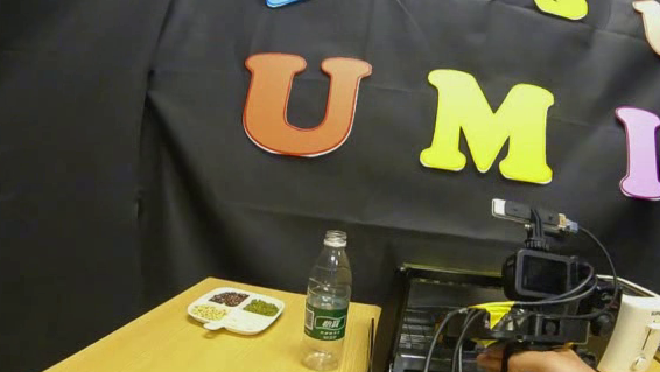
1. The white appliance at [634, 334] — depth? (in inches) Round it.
16 inches.
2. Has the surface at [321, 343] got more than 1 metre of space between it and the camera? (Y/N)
N.
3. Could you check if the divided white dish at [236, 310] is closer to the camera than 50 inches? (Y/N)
Y.
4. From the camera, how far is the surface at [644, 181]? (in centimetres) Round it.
77 centimetres.
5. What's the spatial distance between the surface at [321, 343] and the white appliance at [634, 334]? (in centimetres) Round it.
51 centimetres.
